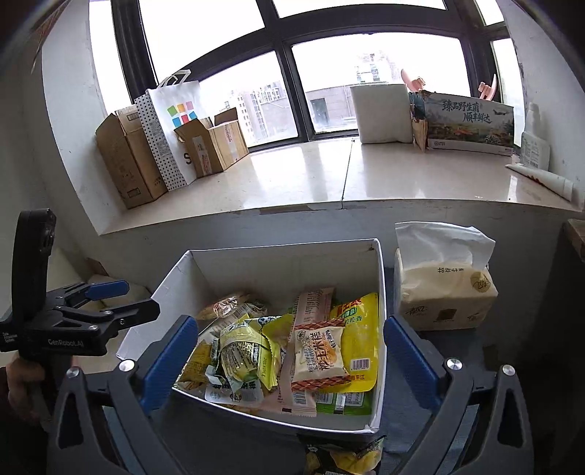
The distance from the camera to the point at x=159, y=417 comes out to 22.9 centimetres.
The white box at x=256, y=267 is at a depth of 32.1 centimetres.
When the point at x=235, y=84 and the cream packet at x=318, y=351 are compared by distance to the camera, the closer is the cream packet at x=318, y=351.
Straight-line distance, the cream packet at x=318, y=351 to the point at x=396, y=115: 61.4 centimetres.
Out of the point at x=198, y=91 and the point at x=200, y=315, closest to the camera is the point at x=200, y=315.
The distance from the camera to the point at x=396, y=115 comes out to 48.4 centimetres.
